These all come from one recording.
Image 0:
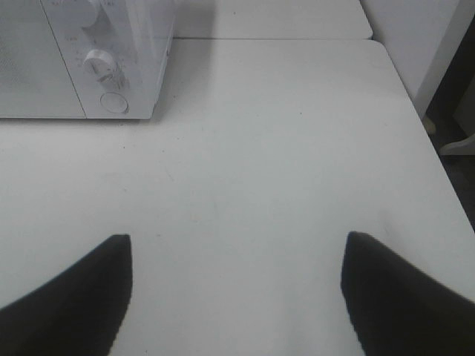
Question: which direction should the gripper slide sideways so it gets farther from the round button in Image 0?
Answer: right

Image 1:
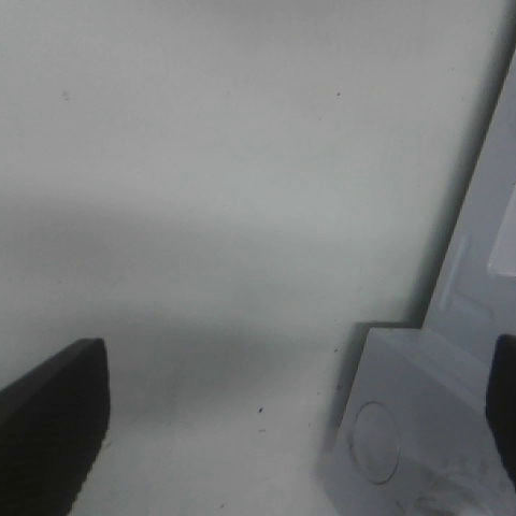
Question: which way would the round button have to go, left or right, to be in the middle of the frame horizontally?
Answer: left

